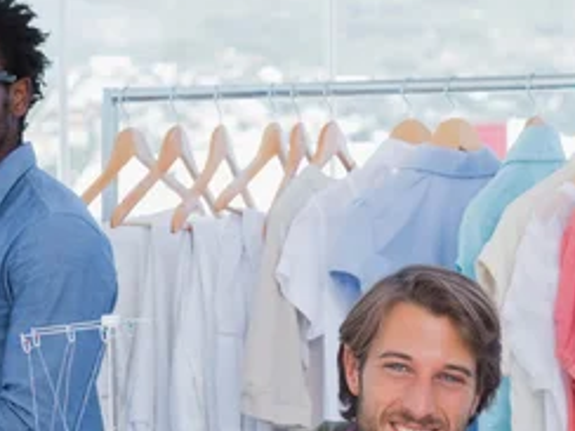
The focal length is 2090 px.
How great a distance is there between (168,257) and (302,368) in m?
0.42

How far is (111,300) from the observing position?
349 cm

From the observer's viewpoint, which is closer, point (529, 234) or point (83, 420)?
point (83, 420)

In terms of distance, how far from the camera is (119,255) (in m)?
4.52

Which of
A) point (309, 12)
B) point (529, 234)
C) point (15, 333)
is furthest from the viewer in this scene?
point (309, 12)

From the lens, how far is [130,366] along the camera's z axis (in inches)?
174

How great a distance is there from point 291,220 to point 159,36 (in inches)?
45.3

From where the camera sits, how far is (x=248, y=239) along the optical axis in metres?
4.49

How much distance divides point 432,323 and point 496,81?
1503mm

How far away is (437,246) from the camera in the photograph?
427 cm

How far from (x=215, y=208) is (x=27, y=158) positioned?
40.1 inches

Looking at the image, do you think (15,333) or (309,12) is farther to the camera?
(309,12)

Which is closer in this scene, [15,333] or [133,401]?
[15,333]

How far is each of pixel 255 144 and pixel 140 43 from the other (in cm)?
45

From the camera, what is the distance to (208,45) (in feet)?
17.5

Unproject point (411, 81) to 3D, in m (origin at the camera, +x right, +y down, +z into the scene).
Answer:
(0.26, -0.28, 4.36)

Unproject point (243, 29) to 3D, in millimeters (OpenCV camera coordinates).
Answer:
(-110, -468, 5292)

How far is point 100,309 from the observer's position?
3.44 metres

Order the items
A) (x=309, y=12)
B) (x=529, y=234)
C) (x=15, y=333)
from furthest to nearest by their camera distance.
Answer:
(x=309, y=12) > (x=529, y=234) > (x=15, y=333)

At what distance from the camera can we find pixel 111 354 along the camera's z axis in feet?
8.52

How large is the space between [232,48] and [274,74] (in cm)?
13

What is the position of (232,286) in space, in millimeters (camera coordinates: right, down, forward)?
(-118, 150, 4446)

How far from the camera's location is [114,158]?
459 centimetres
